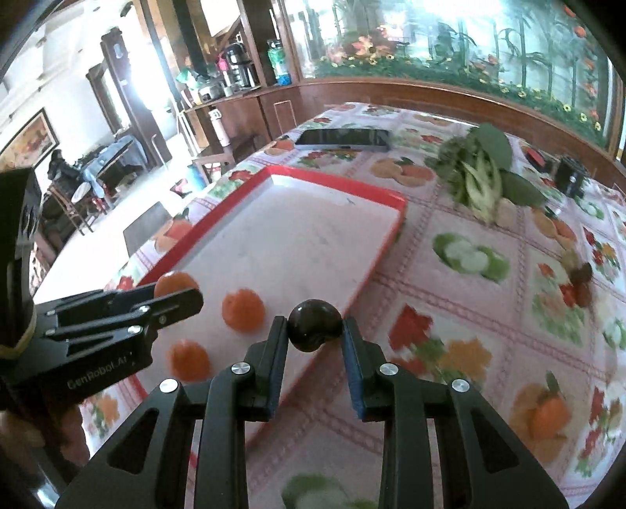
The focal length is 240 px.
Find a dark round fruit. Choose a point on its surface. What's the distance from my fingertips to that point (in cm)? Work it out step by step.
Where the fingertips would meet: at (313, 327), depth ≈ 12.9 cm
Dark round fruit: at (315, 325), depth ≈ 11.2 cm
Ahead = object depth − fingertip depth = 11.2 − 12.9 = -1.7 cm
Right of the fingertips ≈ 0.1 cm
Down from the fingertips ≈ -0.6 cm
Straight-line distance = √(ahead² + right² + down²) = √((-1.7)² + 0.1² + (-0.6)²) = 1.8 cm
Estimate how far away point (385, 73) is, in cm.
87.5
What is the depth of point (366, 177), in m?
0.31
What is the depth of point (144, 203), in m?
2.21
